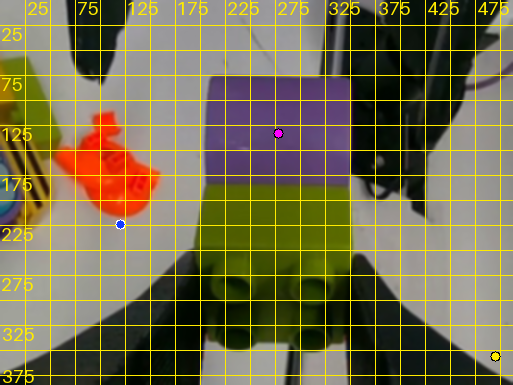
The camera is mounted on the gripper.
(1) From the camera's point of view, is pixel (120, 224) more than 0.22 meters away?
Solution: Yes.
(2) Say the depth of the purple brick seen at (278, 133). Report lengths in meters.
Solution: 0.138 meters.
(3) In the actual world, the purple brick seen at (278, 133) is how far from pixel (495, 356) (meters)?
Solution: 0.498 meters.
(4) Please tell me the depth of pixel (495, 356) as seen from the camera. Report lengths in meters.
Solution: 0.562 meters.
